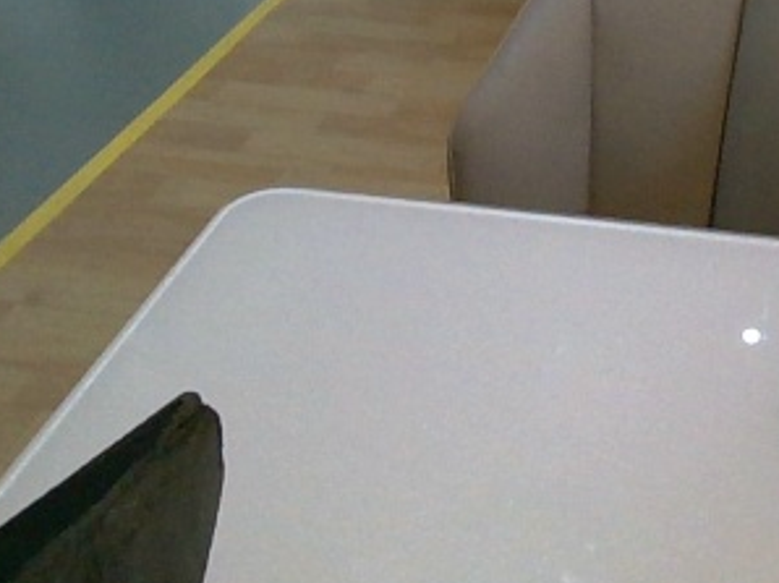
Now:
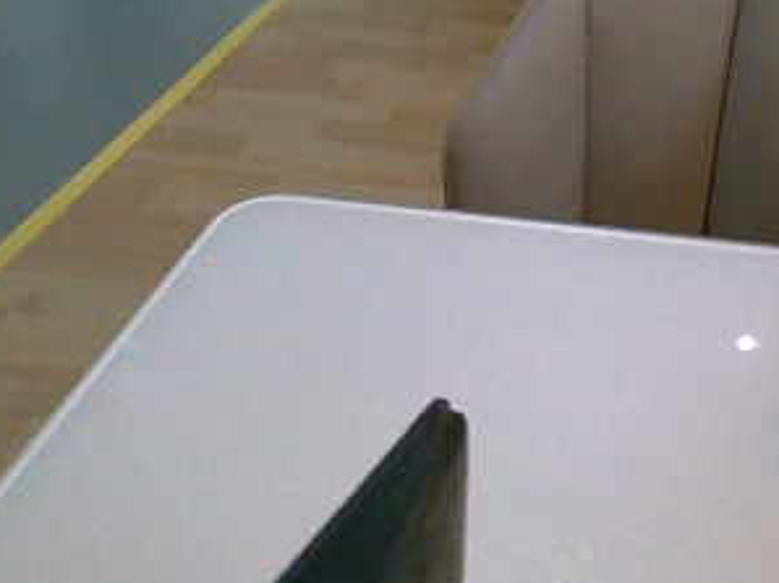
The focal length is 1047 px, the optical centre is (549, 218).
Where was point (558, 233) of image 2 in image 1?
[563, 226]
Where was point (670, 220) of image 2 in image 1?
[675, 213]
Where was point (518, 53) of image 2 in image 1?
[523, 46]
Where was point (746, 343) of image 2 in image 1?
[751, 336]
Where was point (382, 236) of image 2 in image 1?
[388, 229]
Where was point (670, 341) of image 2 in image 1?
[676, 333]
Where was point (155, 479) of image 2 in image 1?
hidden
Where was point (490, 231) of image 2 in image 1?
[495, 224]
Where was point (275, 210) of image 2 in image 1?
[280, 203]
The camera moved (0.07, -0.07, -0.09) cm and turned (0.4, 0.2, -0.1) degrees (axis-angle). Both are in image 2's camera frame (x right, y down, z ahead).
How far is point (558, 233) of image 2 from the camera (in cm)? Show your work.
In image 1: (563, 226)
Lens distortion: small
Corrected for the turn = (563, 226) rotated by (-0.4, -0.2, 0.1) degrees = (559, 233)
Parallax in x = 559 - 558 = 1 px, too small to triangulate
Depth by eye ~ 81.8 cm
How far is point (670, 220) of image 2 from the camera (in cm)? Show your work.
In image 1: (675, 213)
Lens distortion: small
Corrected for the turn = (675, 213) rotated by (-0.4, -0.2, 0.1) degrees = (671, 221)
Parallax in x = 671 - 670 = 1 px, too small to triangulate
Depth by eye ~ 92.7 cm
